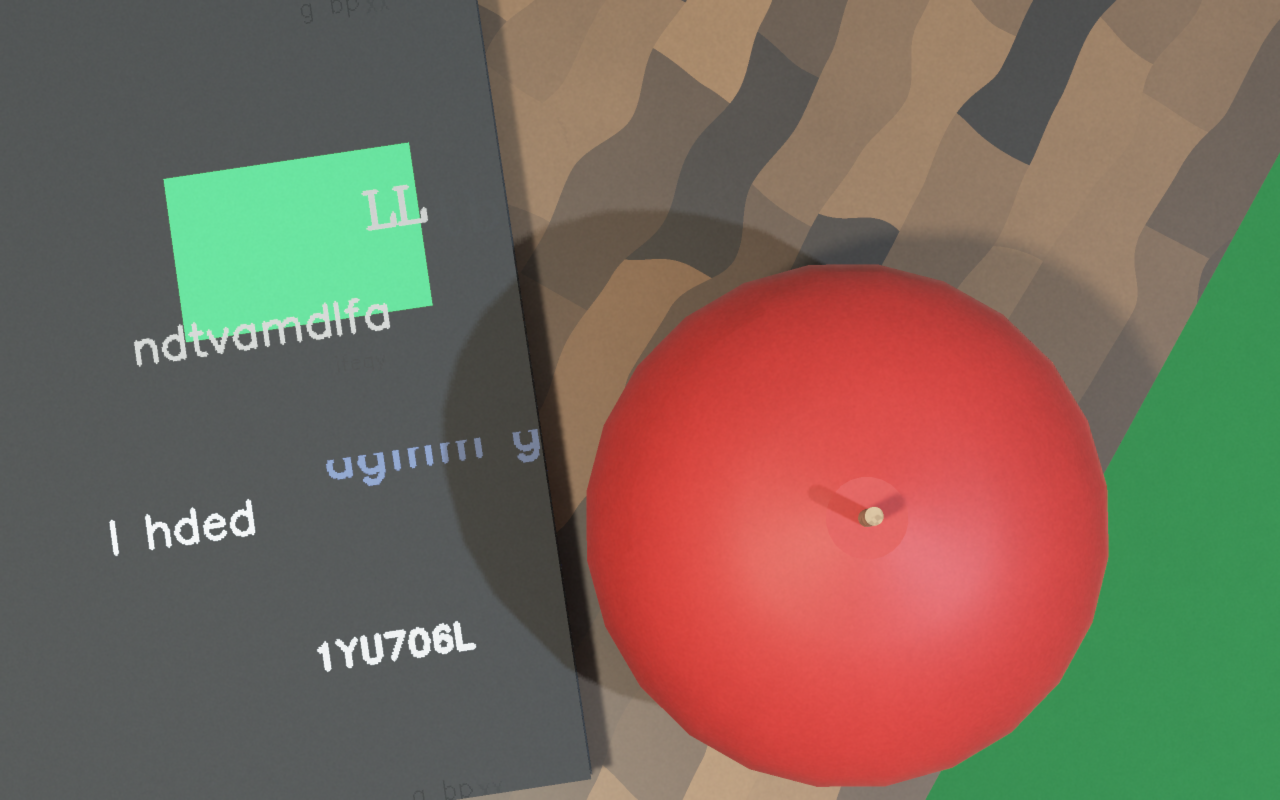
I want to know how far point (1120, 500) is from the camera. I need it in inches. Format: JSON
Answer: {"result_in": 51}
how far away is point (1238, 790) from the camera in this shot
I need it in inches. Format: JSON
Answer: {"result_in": 51}
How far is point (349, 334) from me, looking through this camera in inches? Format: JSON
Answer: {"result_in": 16}
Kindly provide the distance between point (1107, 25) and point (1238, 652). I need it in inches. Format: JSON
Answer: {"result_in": 37}
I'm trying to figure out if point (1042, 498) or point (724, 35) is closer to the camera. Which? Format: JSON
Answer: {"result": "point (1042, 498)"}
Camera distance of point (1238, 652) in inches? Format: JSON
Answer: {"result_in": 51}
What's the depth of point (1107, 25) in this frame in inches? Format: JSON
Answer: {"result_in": 16}
